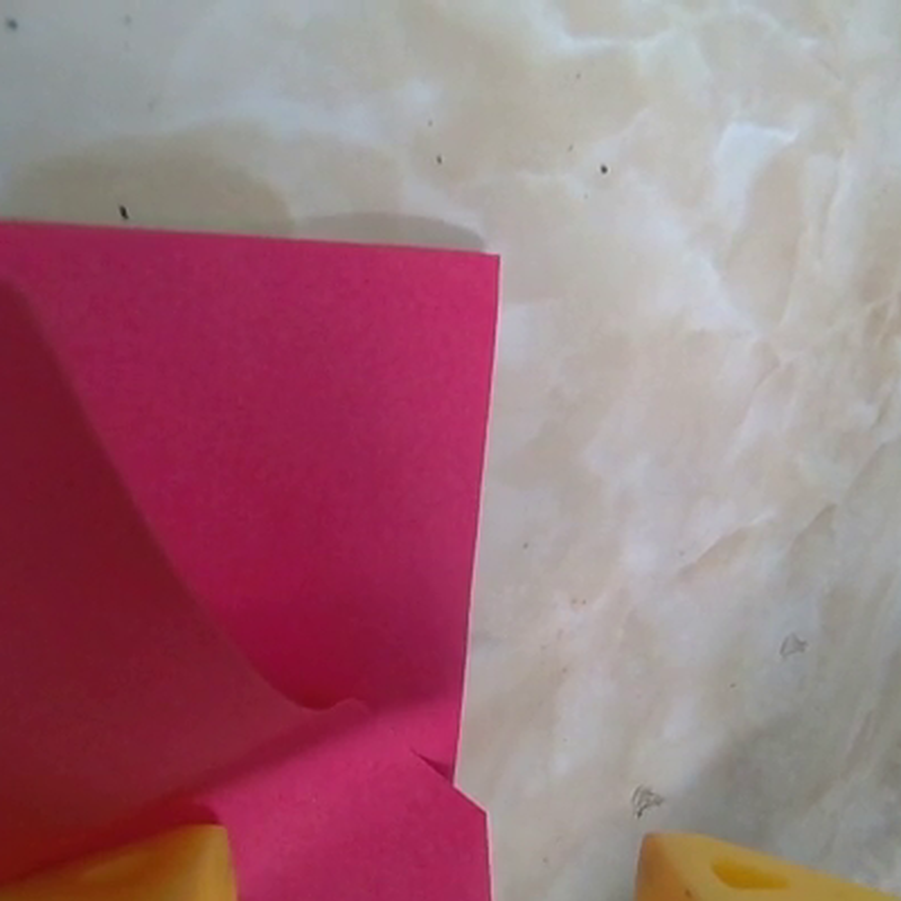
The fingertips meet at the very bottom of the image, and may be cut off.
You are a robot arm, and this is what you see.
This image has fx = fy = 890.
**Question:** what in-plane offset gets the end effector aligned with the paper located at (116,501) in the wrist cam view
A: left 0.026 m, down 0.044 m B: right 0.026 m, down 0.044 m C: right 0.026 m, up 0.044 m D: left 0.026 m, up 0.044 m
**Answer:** D

